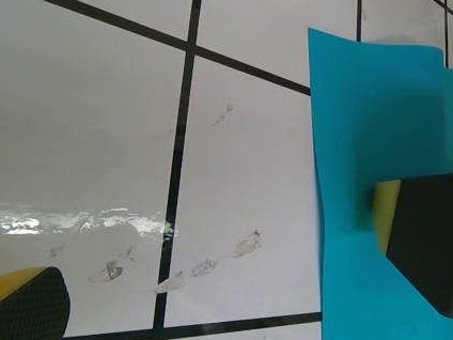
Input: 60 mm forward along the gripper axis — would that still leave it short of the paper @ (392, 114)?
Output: yes
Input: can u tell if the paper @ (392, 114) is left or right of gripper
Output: right
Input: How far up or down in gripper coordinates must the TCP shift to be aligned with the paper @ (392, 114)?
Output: down by 25 mm
